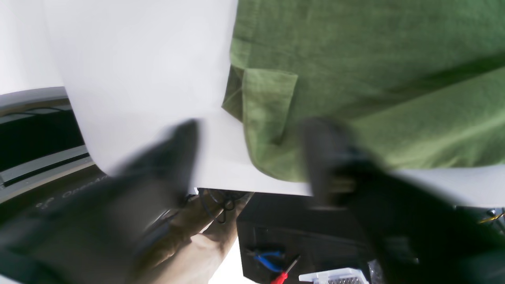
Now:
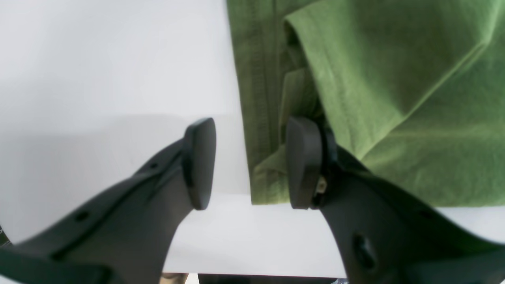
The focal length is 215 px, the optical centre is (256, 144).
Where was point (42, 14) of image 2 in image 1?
out of view
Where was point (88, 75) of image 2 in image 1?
[167, 23]
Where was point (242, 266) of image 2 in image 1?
[272, 185]
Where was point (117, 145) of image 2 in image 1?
[183, 79]
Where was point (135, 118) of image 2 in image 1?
[197, 55]
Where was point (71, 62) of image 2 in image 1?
[156, 15]
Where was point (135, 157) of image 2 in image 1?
[195, 88]
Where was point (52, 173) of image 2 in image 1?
[138, 105]
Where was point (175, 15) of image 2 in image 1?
out of view
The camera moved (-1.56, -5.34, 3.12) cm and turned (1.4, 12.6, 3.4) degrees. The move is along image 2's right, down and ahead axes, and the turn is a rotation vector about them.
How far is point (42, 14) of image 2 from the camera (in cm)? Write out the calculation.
In image 1: out of view, so can't triangulate
Depth ≈ 13.8 cm
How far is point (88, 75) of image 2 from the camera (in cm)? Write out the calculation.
In image 1: (167, 23)
Lens distortion: small
Without the rotation = (167, 23) rotated by (-1.4, -12.6, -3.4) degrees = (99, 22)
Parallax in y = 22 - 75 = -53 px
Pixels from centre = 22 - 144 = -122 px
Depth = (focal length · move down - pixels from centre · move ahead) / parallax = (215 · (-5.34) - (-122) · 3.12) / (-53) = (-1148.1 - (-380.64)) / (-53) = -767.46 / (-53) = 14.5 cm
